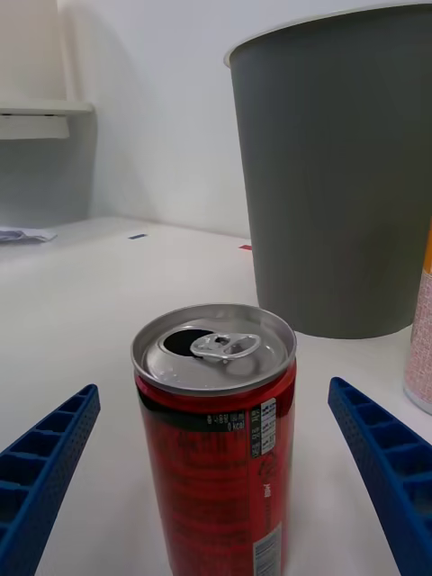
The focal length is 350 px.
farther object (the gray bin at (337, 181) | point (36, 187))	point (36, 187)
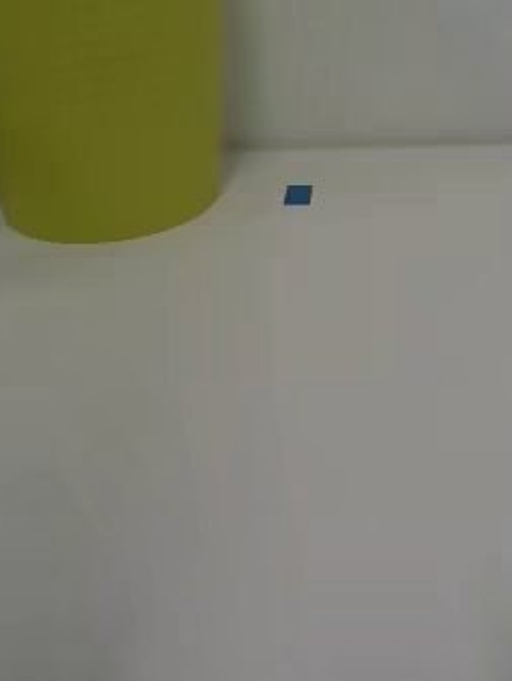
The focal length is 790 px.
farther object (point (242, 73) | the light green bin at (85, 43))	point (242, 73)
